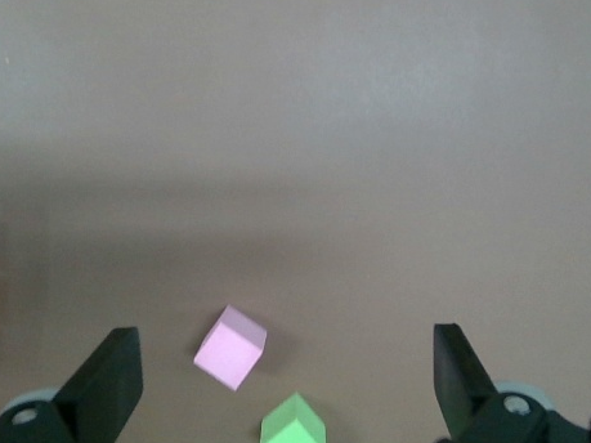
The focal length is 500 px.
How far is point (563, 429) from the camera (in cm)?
9.8
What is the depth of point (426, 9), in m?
0.63
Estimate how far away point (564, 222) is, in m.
0.65
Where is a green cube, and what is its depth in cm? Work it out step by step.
Position in the image: (294, 432)
Endpoints: (262, 424), (323, 424)
Size in pixels = 323 - 262 = 61 px
Physical size ≈ 8.0 cm
Distance = focal length × physical size / size in pixels = 500 × 8.0 / 61 = 65.6 cm
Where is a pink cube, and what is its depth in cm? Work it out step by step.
Position in the image: (231, 350)
Endpoints: (210, 332), (254, 363)
Size in pixels = √((254 - 210)² + (363 - 332)²) = 54 px
Physical size ≈ 6.5 cm
Distance = focal length × physical size / size in pixels = 500 × 6.5 / 54 = 60.2 cm
